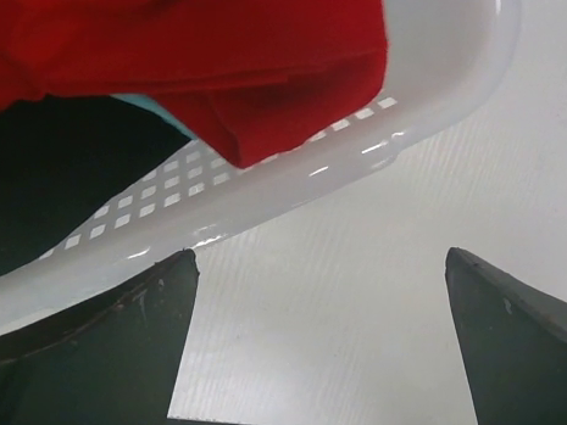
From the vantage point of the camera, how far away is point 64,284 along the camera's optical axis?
0.580 ft

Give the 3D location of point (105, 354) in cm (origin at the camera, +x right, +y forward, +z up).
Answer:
(-3.3, 9.2, -2.7)

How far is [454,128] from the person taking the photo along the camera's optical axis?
11.14 inches

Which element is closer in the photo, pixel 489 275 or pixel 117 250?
pixel 489 275

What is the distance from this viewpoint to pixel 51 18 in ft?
0.539

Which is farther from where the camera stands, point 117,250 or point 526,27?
point 526,27

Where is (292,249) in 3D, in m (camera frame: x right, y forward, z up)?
(0.006, 0.299, -0.023)

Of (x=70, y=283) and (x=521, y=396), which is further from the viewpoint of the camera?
(x=70, y=283)

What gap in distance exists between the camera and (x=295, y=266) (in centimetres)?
30.4

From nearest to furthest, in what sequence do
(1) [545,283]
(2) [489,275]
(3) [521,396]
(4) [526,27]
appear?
(3) [521,396], (2) [489,275], (4) [526,27], (1) [545,283]

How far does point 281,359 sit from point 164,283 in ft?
0.738

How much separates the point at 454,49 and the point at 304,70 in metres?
0.062

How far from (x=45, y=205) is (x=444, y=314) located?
26.3 centimetres

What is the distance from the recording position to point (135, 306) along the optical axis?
0.105m

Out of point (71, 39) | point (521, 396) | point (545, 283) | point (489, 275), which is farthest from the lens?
point (545, 283)

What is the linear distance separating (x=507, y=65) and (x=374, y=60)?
0.049 meters

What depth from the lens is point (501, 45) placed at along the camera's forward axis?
163 millimetres

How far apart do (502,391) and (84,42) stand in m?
0.162

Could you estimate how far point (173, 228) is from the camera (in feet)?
0.579

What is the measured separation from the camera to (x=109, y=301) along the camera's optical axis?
102 millimetres

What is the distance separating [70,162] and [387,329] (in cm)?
23.4

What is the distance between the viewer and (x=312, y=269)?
0.306m

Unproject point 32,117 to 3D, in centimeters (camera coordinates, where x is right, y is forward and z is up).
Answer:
(-9.0, 17.7, 3.4)
